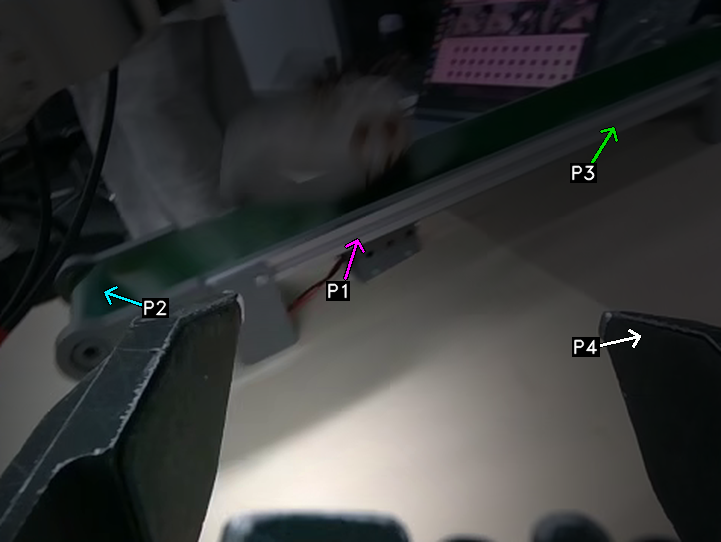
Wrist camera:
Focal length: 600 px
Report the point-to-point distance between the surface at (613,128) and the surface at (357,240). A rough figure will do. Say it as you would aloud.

twenty-four centimetres

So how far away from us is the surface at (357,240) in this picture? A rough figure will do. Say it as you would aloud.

forty-two centimetres

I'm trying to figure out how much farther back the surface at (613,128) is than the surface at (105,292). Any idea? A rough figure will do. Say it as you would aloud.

ten centimetres

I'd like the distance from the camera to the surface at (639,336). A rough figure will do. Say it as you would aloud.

nine centimetres

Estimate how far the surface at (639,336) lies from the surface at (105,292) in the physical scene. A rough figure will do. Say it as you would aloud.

thirty-six centimetres

